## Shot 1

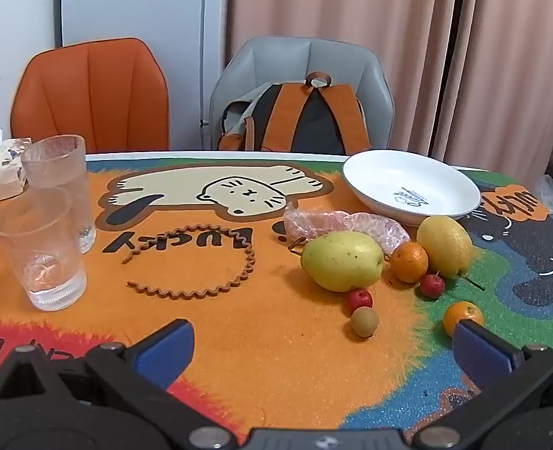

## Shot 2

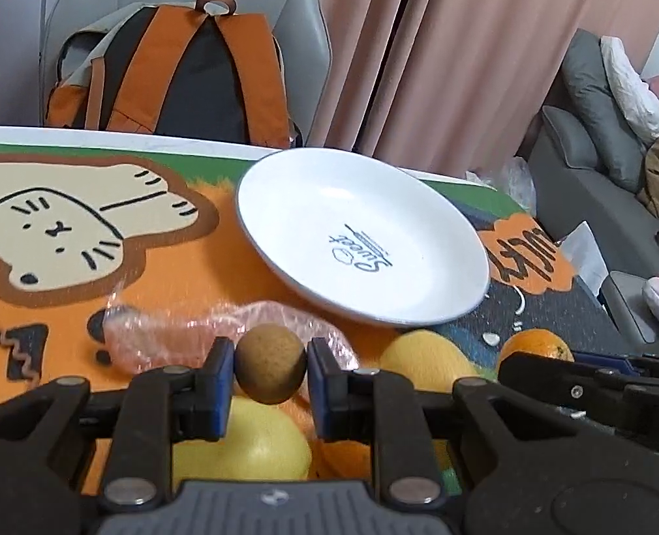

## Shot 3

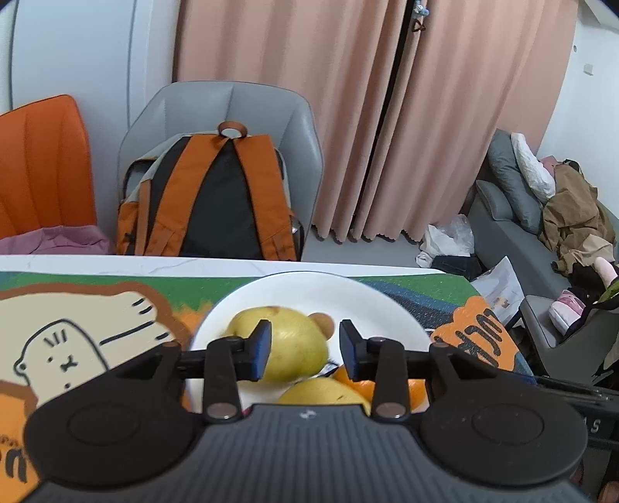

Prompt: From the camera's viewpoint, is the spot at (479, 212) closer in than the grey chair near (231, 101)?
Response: No.

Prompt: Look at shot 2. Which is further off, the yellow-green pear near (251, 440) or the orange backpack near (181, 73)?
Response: orange backpack

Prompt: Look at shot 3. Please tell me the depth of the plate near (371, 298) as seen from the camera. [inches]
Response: 10.8

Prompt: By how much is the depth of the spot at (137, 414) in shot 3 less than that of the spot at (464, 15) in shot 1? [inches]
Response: 54.2

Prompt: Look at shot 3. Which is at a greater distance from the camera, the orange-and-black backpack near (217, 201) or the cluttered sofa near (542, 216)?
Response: cluttered sofa

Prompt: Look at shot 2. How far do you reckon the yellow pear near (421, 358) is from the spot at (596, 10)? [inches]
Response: 84.6

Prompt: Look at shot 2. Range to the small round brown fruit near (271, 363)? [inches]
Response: 4.8

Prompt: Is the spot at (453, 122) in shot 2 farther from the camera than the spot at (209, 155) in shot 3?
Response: Yes.

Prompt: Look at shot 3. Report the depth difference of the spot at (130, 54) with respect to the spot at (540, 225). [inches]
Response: -33.4

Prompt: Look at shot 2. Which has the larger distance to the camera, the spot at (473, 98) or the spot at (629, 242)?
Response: spot at (473, 98)

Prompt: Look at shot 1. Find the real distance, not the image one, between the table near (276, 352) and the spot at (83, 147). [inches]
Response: 11.4

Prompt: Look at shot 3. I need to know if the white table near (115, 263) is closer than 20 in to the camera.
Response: Yes.

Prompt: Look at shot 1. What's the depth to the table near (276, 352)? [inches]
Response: 12.8

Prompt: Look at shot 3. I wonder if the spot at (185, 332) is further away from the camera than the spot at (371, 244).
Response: No.

